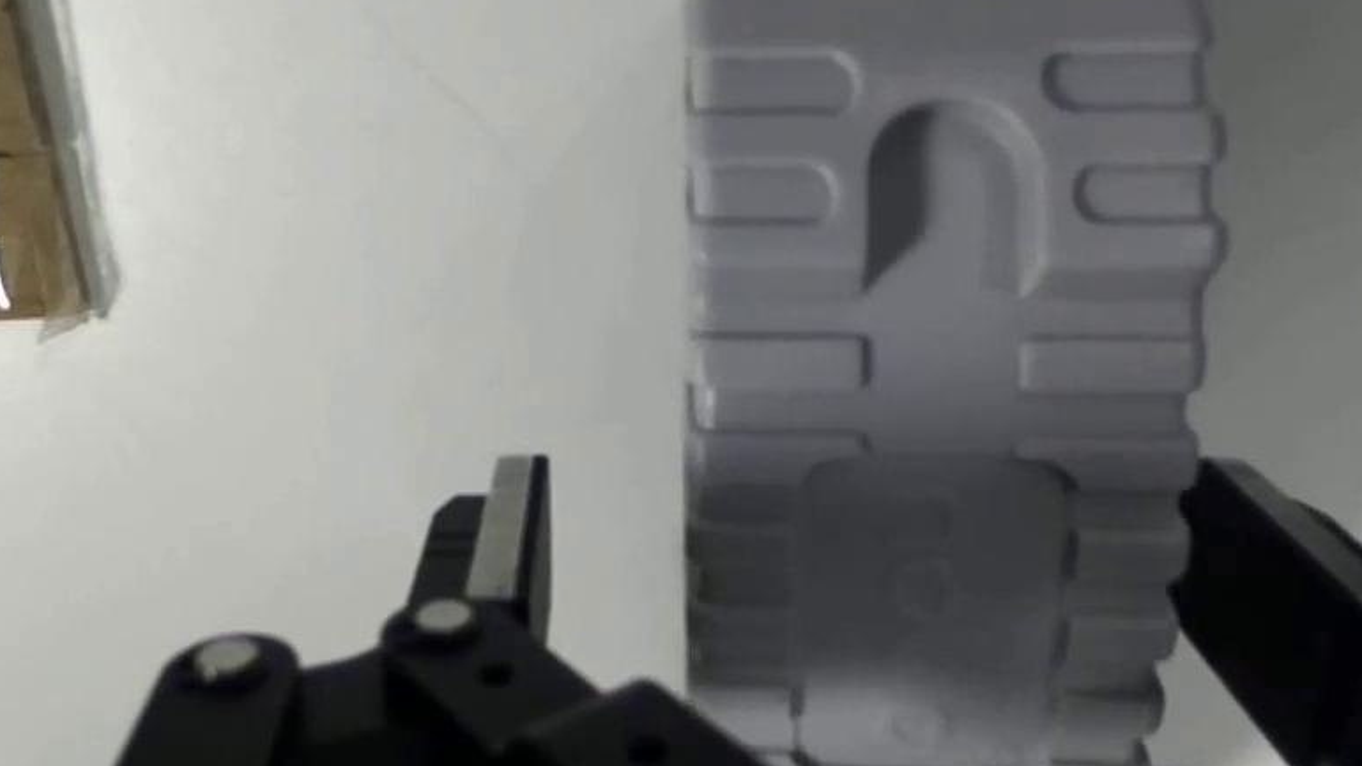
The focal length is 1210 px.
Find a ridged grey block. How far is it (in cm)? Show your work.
Position in the image: (952, 121)
Edge pixels: (691, 371), (1199, 369)
Span in the image = sqrt((1199 - 691)**2 + (371 - 369)**2) = 508 px
Physical span ~ 5.2 cm
Distance from the camera = focal length * physical span / span in the image = 1210 * 5.2 / 508 = 12.4 cm
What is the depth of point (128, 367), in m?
0.195
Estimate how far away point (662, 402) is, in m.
0.188
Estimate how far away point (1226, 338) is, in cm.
17.5
